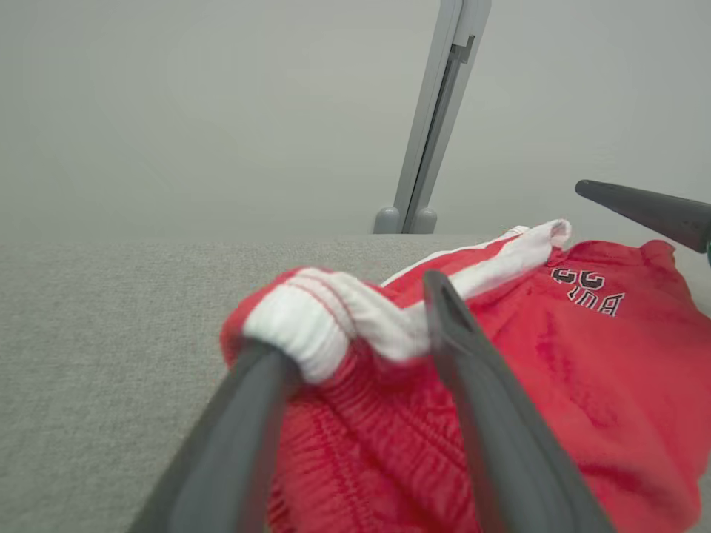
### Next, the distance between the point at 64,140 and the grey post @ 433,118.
0.47m

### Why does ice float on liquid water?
Ice is less dense than liquid water.

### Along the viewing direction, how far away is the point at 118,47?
0.39m

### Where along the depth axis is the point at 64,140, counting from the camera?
0.44m

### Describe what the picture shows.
A gripper's two dark fingers are at a crumpled red garment with white trim on a grey surface, with another dark pointed tool at the right and a metal post against a pale wall behind.

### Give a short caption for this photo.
Gripper handling a red garment

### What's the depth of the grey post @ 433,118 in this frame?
0.51m

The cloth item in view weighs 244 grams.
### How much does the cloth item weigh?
244 grams

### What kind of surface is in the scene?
A flat grey surface

